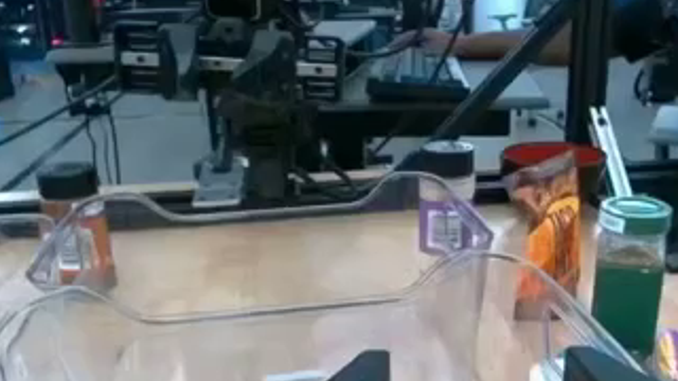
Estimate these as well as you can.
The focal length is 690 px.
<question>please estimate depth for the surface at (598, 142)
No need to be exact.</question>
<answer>74 cm</answer>
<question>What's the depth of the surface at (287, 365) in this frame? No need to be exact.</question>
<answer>39 cm</answer>
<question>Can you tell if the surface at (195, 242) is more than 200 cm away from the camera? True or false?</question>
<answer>False</answer>
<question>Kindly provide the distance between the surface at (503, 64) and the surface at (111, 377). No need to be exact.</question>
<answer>53 cm</answer>
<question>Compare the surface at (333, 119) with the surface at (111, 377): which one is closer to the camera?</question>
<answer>The surface at (111, 377)</answer>
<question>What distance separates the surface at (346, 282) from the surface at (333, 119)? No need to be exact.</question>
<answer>49 cm</answer>
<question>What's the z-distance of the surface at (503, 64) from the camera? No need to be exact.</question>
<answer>74 cm</answer>
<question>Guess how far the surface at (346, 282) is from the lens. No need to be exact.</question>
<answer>61 cm</answer>
